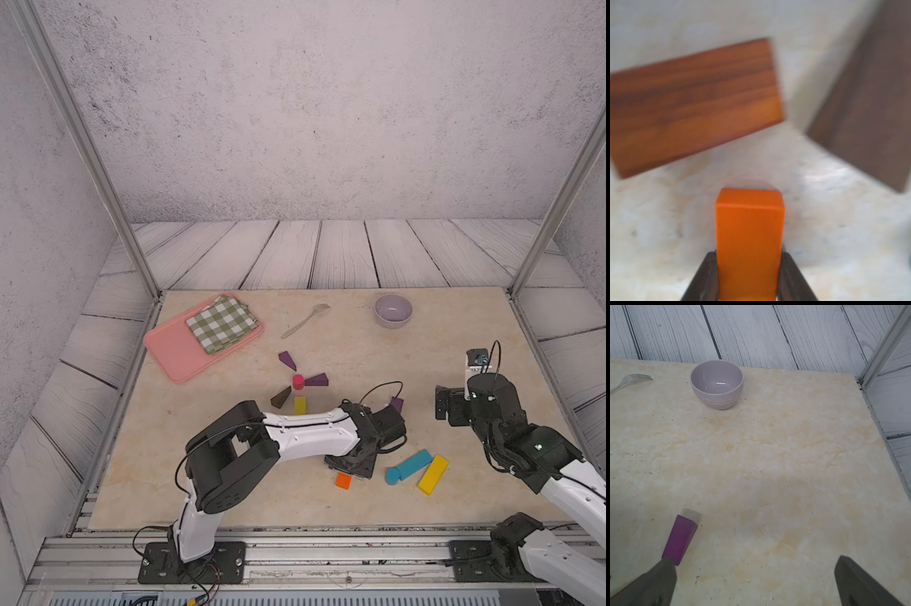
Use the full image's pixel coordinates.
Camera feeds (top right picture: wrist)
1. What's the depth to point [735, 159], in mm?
75
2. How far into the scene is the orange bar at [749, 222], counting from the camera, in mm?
71
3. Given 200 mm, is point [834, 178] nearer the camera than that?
yes
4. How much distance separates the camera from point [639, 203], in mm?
79
